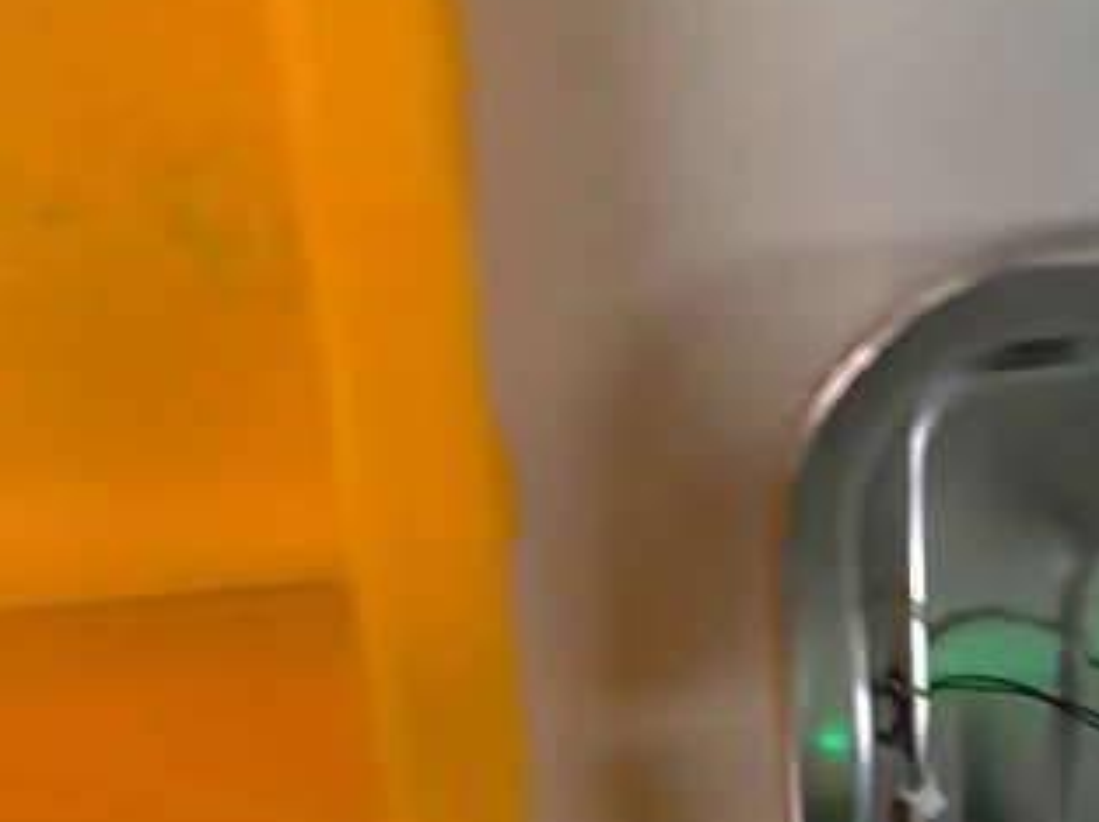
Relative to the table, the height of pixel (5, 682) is 1.9 cm.
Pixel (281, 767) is 4.4 cm above the table.
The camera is 20.1 cm above the table.
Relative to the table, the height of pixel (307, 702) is 3.1 cm.
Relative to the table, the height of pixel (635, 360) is 0.0 cm.
